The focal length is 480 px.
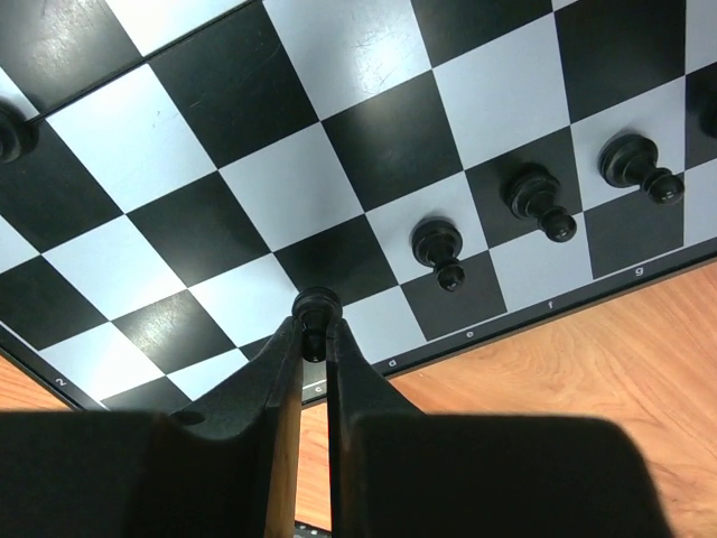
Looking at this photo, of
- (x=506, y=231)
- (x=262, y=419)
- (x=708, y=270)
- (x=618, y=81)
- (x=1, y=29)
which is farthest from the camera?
(x=708, y=270)

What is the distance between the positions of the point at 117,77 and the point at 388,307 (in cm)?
10.8

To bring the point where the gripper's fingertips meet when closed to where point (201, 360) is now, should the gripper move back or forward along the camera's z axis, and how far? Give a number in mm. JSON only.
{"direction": "forward", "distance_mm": 28}

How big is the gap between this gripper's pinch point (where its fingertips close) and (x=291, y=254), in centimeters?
2.5

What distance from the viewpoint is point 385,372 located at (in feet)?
0.633

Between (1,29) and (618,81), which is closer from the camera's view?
(1,29)

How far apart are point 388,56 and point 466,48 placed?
0.78 inches

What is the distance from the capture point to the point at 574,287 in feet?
0.577

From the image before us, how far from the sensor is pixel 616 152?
0.140 metres

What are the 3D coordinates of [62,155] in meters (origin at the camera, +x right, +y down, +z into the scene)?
(-0.079, -0.030, 0.125)

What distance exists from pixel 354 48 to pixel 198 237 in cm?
7.1

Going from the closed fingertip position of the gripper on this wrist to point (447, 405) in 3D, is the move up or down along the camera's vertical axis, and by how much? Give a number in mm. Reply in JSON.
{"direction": "down", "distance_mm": 48}

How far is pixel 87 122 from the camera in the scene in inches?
4.74

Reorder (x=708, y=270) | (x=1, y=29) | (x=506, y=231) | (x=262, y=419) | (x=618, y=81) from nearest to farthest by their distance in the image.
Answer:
1. (x=262, y=419)
2. (x=1, y=29)
3. (x=618, y=81)
4. (x=506, y=231)
5. (x=708, y=270)

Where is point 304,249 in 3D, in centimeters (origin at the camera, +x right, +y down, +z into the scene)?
(-1.7, -0.6, 15.2)

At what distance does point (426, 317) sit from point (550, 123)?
0.250 feet

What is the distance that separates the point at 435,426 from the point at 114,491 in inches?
0.84

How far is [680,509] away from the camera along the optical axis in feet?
1.115

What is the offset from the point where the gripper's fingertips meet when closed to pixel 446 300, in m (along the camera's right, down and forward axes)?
(0.044, -0.007, 0.024)

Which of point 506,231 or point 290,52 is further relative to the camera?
point 506,231

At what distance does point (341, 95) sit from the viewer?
0.408ft

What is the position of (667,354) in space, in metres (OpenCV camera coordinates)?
(0.146, 0.041, 0.234)

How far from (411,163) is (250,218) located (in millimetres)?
50

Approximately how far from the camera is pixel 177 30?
11.0cm

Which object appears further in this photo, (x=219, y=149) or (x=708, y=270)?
(x=708, y=270)

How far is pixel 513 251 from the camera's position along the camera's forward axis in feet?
0.533

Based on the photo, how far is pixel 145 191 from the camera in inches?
5.26
